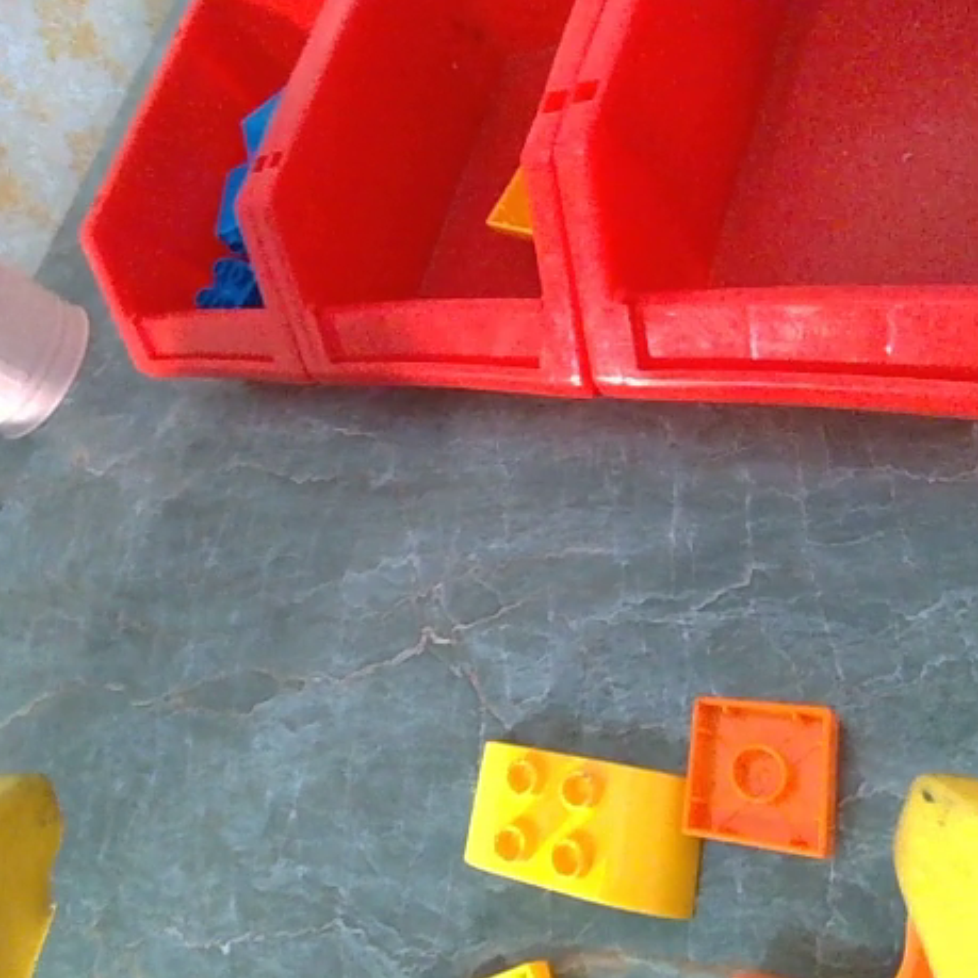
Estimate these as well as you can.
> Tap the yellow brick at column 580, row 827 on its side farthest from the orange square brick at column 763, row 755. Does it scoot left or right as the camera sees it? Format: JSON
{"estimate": "right"}
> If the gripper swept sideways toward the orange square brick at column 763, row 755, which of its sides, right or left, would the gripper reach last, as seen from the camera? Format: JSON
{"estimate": "right"}
